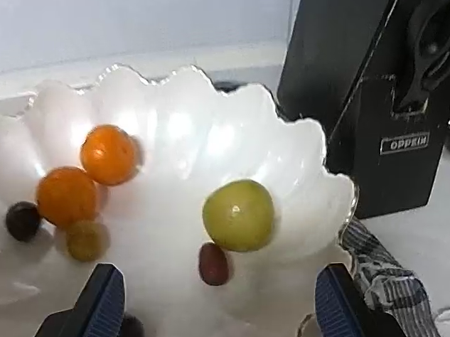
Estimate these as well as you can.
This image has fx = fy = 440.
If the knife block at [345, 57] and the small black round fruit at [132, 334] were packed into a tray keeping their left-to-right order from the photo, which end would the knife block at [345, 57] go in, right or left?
Right
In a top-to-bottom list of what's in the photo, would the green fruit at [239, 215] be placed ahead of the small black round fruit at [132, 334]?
Yes
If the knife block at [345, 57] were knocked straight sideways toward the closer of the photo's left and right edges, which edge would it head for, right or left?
Right
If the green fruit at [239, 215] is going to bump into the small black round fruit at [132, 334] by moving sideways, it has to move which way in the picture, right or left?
Left
